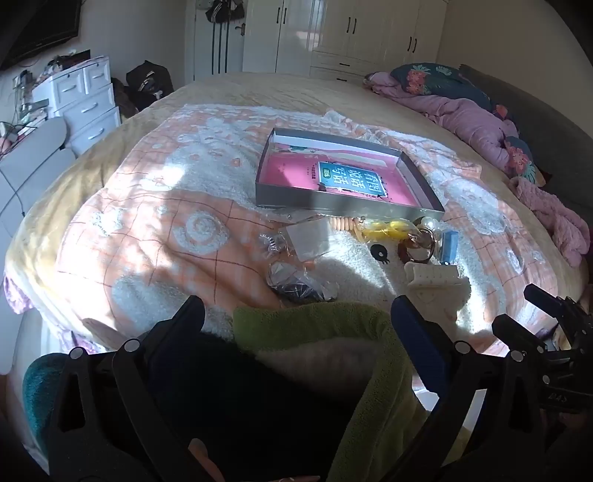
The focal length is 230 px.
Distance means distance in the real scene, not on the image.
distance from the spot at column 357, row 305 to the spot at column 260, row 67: 289.4 cm
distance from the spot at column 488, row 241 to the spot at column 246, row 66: 288.3 cm
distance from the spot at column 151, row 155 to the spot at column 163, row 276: 32.5 cm
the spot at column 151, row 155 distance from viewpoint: 39.3 cm
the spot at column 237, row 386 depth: 14.6 cm
